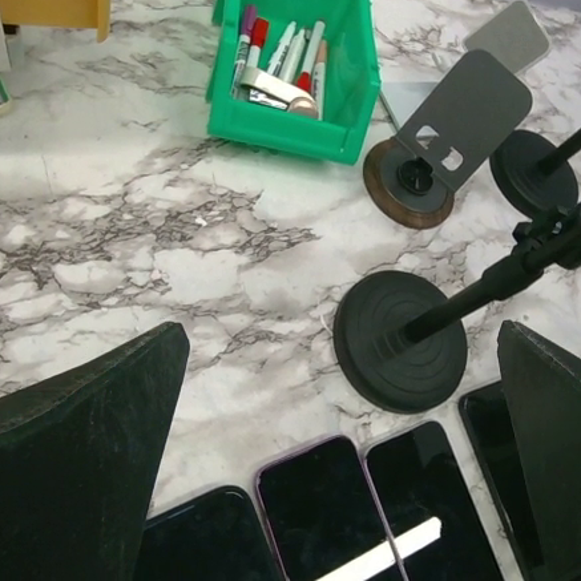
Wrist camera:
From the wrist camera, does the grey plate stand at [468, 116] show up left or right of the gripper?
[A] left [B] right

[B] right

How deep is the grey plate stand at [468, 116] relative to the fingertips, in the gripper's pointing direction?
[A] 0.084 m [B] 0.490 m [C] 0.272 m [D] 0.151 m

[C] 0.272 m

